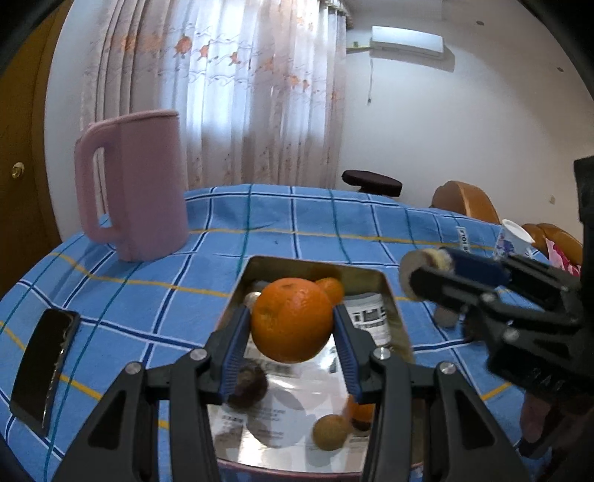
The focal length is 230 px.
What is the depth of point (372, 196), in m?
0.434
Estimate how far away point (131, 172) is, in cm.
22.9
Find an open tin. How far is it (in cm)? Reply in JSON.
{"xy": [386, 292], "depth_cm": 21.7}
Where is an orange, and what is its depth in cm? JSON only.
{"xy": [291, 319], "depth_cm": 10.2}
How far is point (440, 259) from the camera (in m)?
0.117
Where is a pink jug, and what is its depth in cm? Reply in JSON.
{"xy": [134, 185], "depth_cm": 23.9}
